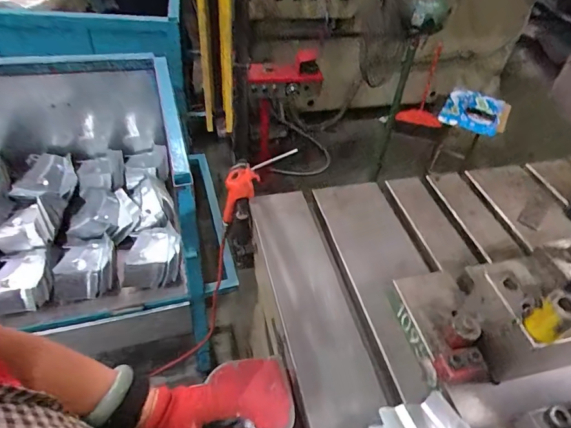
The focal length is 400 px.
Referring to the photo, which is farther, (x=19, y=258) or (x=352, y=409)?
(x=19, y=258)

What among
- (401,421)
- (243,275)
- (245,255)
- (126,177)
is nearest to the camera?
(401,421)

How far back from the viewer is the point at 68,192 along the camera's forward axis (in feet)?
3.616

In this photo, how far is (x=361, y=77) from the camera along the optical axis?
1945 millimetres

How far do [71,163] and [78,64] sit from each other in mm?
324

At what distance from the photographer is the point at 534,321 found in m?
0.476

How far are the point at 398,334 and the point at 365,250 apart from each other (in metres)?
0.164

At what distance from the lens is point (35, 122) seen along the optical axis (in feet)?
3.643

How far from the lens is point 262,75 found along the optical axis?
5.161 ft

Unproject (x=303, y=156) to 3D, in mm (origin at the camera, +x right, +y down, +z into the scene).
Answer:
(107, -335, 2341)

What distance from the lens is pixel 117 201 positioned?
43.95 inches

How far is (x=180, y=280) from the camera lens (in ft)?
3.385

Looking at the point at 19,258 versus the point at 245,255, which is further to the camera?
the point at 19,258

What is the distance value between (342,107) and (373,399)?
5.966 ft

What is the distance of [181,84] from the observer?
147.0 centimetres

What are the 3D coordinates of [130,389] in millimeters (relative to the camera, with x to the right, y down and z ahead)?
(-170, 193, 441)

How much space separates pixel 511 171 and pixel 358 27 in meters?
1.119

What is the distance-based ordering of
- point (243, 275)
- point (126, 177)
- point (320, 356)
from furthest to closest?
point (243, 275)
point (126, 177)
point (320, 356)

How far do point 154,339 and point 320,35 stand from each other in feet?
4.684

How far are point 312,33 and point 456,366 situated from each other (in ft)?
5.237

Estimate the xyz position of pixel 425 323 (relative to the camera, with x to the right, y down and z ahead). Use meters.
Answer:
(0.211, 0.165, 0.603)

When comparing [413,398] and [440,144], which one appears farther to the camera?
[440,144]

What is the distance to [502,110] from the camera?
2.057m
